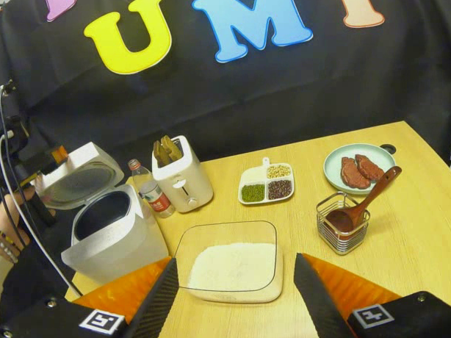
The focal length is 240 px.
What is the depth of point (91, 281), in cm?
52.4
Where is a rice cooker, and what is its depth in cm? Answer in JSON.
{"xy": [106, 231], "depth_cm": 42.5}
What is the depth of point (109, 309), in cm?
7.5
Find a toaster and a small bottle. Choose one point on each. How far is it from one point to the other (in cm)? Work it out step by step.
Toaster: at (183, 176), depth ≈ 61.9 cm
Small bottle: at (150, 191), depth ≈ 63.8 cm
Gap in the image plane ≈ 11.4 cm
Depth gap = 63.8 − 61.9 = 1.9 cm
Straight-line distance = √(gap in the image plane² + depth gap²) = √(11.4² + 1.9²) = 11.6 cm
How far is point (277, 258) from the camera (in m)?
0.428
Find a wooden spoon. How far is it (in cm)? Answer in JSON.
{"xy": [383, 183], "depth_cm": 31.8}
